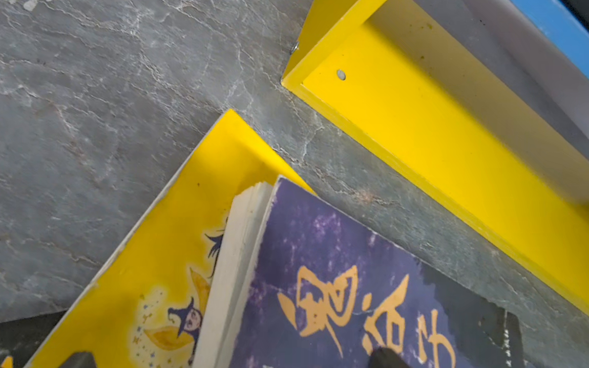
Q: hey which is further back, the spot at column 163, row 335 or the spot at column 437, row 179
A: spot at column 437, row 179
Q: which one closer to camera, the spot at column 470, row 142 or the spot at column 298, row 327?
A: spot at column 298, row 327
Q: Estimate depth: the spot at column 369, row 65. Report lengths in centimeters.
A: 32.9
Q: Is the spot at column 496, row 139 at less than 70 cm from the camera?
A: Yes
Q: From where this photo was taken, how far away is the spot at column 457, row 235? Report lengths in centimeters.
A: 34.9
